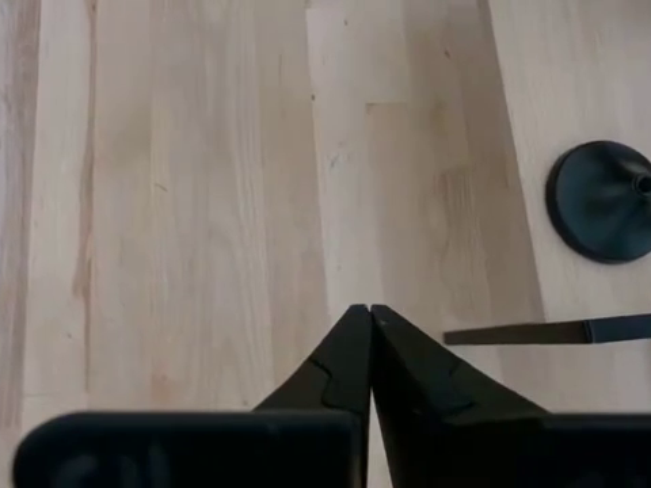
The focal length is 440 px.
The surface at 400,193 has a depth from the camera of 15.3 inches.
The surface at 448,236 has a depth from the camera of 15.2 inches.
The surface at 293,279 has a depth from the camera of 14.4 inches.
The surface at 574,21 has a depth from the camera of 10.4 inches.
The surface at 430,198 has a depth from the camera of 15.4 inches.
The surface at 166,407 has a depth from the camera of 13.2 inches.
